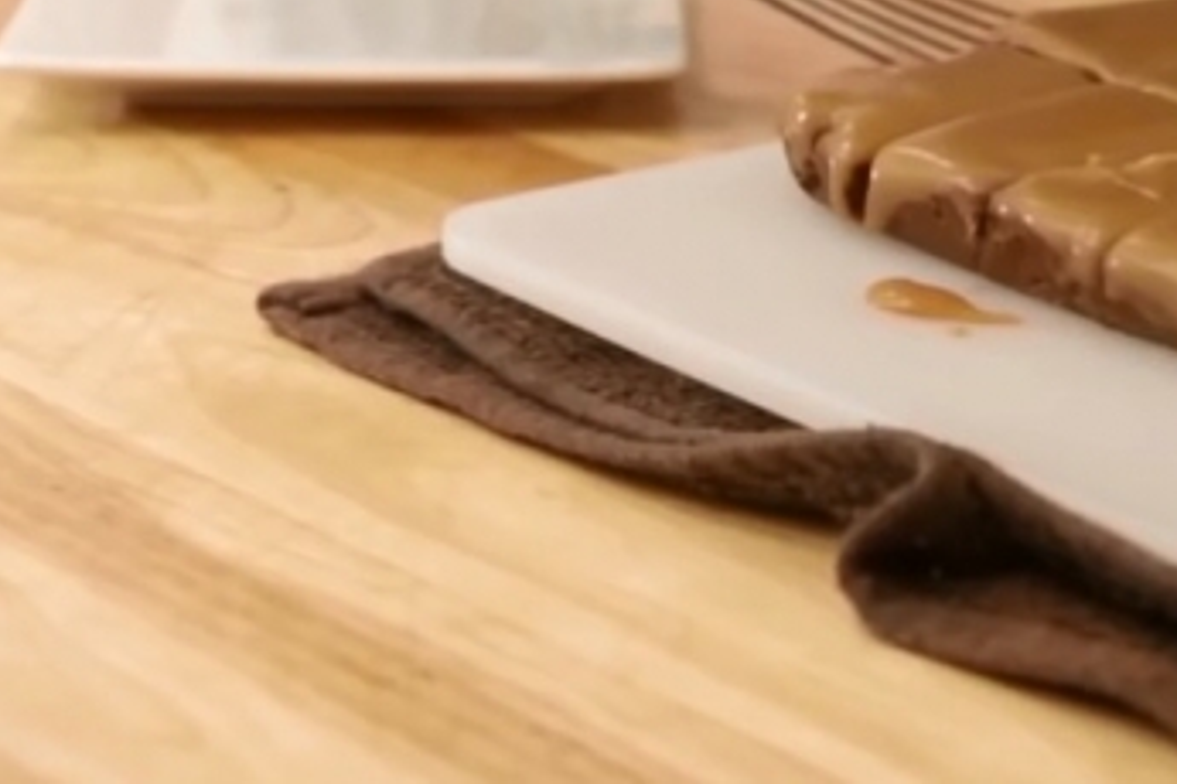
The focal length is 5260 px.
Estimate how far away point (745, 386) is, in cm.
121.6
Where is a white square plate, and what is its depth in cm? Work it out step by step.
Pixel: (342, 5)
Edge pixels: (22, 5), (677, 11)
Size in pixels = √((677 − 22)² + (11 − 5)²) = 655 px
Physical size ≈ 18.9 cm
Distance from the camera = focal length × physical size ÷ size in pixels = 5260 × 18.9 ÷ 655 = 151.8 cm
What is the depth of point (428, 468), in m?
1.199
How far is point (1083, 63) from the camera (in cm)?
135.1
